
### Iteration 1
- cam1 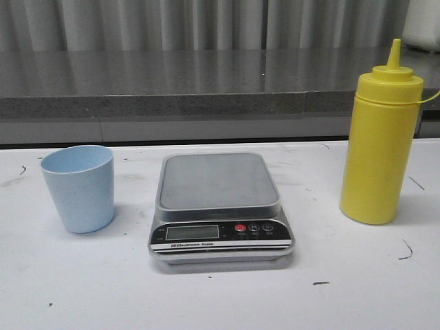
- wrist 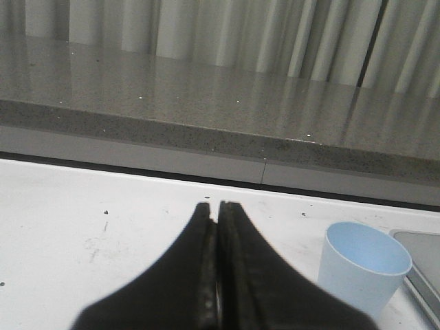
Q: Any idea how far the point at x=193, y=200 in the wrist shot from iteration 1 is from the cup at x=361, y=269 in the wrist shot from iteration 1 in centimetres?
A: approx 27 centimetres

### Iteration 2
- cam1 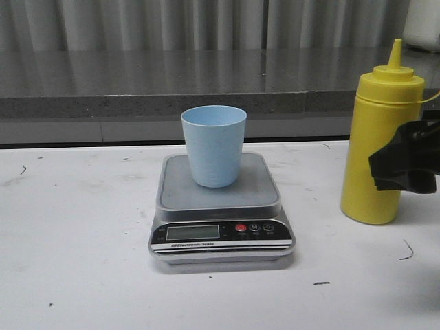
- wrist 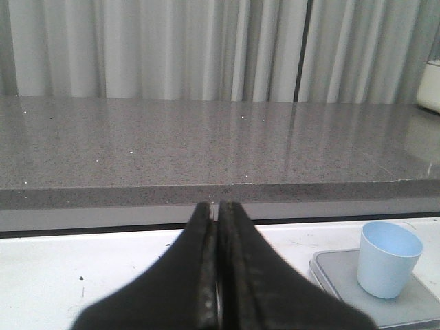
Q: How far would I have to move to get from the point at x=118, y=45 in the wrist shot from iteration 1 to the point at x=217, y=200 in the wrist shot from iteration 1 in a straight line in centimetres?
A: Roughly 79 centimetres.
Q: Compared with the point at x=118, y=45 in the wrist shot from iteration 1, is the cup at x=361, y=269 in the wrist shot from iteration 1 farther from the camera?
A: Nope.
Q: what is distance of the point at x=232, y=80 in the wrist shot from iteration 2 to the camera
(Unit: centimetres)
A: Roughly 121 centimetres from the viewpoint.
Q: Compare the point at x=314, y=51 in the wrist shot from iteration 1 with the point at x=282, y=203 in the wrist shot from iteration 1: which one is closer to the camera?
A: The point at x=282, y=203 in the wrist shot from iteration 1 is closer.
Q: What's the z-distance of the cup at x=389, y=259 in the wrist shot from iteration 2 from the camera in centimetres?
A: Roughly 43 centimetres.
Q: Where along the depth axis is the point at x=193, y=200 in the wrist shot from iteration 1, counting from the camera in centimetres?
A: Close to 50 centimetres.
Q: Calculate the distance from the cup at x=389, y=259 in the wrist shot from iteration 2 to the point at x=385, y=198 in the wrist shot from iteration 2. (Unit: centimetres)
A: My estimate is 29 centimetres.
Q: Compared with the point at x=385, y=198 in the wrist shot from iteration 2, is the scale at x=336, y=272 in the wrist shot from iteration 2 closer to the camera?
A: Yep.
